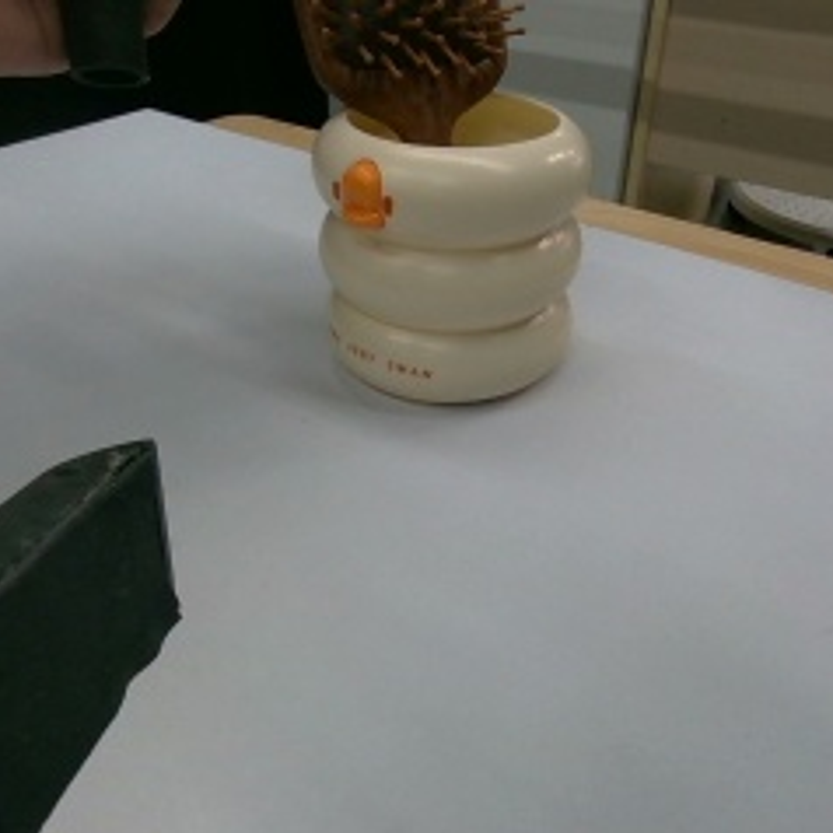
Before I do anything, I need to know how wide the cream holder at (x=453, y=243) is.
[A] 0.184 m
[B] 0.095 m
[B] 0.095 m
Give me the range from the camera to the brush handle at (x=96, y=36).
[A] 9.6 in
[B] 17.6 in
[A] 9.6 in
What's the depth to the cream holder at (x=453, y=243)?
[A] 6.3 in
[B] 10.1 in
[B] 10.1 in
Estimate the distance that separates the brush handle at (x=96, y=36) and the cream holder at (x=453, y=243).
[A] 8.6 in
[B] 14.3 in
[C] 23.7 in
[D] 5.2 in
[D] 5.2 in
